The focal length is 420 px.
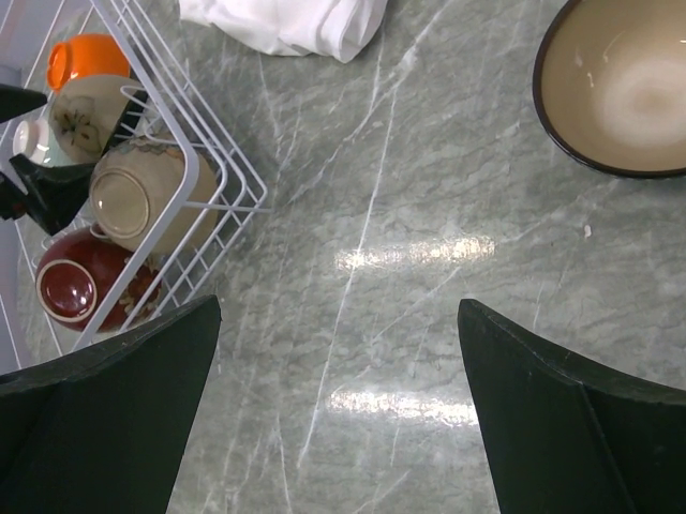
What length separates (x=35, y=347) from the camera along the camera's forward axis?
2.145ft

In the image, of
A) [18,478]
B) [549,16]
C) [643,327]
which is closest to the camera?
[18,478]

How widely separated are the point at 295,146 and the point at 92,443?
33.7 cm

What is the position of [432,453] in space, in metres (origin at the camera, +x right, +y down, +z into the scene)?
(0.058, 0.143, 0.302)

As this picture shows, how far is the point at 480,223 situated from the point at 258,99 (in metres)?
0.256

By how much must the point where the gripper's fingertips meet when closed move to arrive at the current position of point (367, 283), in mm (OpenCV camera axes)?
(18, 4, 189)

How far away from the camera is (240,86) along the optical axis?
0.432 metres

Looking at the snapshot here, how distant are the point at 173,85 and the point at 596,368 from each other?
1.751 feet

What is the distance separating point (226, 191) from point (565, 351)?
39.0cm

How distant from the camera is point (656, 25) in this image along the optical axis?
0.228 m

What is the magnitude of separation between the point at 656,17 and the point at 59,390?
11.88 inches

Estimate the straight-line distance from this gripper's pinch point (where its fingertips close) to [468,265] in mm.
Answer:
171

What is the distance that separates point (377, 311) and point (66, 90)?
35.4 cm

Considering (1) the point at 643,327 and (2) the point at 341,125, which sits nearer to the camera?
(1) the point at 643,327

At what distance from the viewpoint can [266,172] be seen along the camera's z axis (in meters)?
0.405

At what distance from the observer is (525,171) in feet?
0.913

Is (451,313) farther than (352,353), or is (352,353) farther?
(352,353)

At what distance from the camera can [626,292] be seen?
245mm

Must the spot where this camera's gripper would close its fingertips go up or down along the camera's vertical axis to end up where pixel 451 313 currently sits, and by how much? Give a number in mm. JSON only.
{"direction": "down", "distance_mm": 23}

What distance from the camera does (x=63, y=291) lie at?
386 mm

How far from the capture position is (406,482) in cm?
31.1

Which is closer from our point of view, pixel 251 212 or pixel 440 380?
pixel 440 380

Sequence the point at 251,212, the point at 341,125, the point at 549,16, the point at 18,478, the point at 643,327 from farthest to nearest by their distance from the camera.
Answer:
the point at 251,212, the point at 341,125, the point at 549,16, the point at 643,327, the point at 18,478

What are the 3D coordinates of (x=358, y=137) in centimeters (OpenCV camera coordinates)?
(0.6, -9.8, 35.1)

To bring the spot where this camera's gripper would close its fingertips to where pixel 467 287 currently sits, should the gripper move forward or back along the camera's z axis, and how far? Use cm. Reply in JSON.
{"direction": "forward", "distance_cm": 14.6}

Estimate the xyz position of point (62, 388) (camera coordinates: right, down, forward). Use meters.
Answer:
(-0.050, 0.023, 0.072)

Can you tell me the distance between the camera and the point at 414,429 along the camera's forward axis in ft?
1.018
